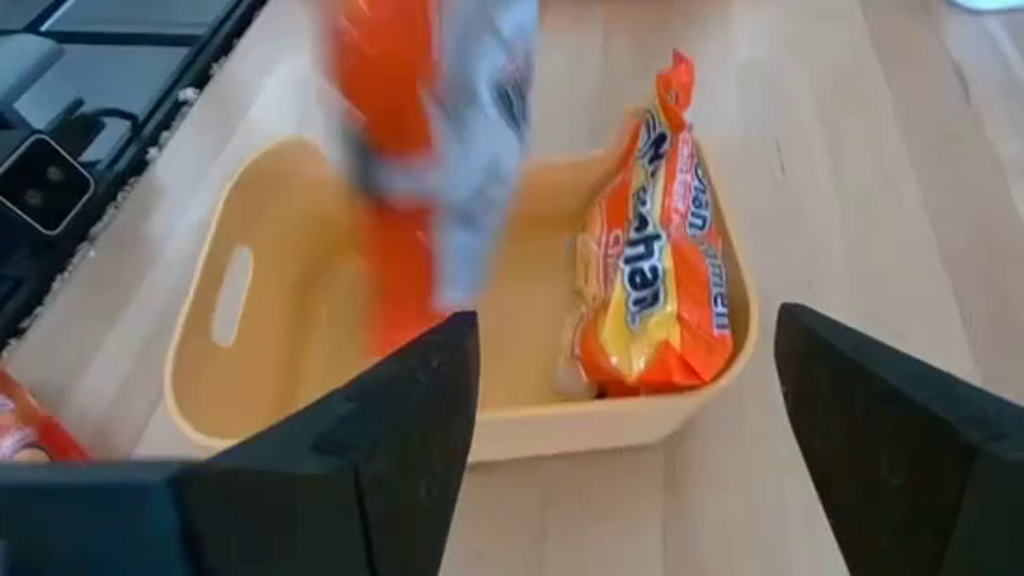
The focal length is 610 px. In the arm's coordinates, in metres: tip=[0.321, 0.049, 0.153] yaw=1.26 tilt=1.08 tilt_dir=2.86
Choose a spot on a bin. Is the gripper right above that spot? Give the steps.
Bin: at (249, 320)
Where the gripper would land: (617, 571)
Gap right in the image ~ -0.142 m
Gap up in the image ~ 0.077 m
Image right, in the arm's axes = (cos(yaw), sin(yaw)) = (cos(1.26), sin(1.26)) = (0.306, 0.952)
Image up, in the arm's axes = (-sin(yaw), cos(yaw)) = (-0.952, 0.306)
Move = gap right * image right + gap up * image up = -0.142 * (0.306, 0.952) + 0.077 * (-0.952, 0.306) = (-0.117, -0.112) m
New position = tip + move = (0.321, 0.049) + (-0.117, -0.112) = (0.204, -0.063) m
Length of the move = sqrt((-0.117)**2 + (-0.112)**2) = 0.162 m
Lined up (within 0.02 m)? 0.162 >= 0.02, so no
